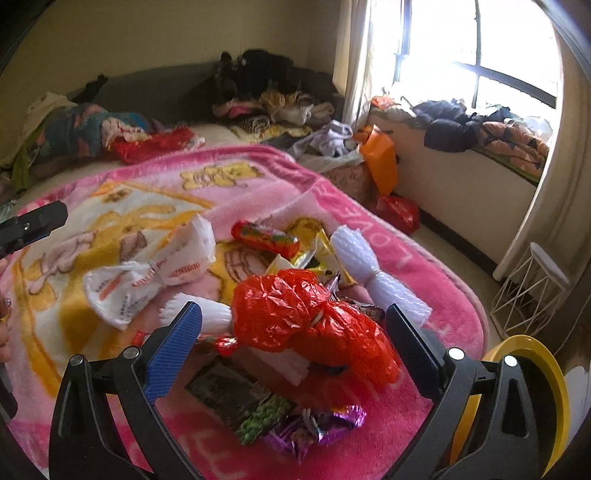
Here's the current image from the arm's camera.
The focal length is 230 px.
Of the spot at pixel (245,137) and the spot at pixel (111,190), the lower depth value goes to the spot at pixel (111,190).
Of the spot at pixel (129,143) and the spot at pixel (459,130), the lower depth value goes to the spot at pixel (129,143).
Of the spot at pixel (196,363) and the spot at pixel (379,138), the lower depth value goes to the spot at pixel (196,363).
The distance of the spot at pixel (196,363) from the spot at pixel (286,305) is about 10.1 centimetres.
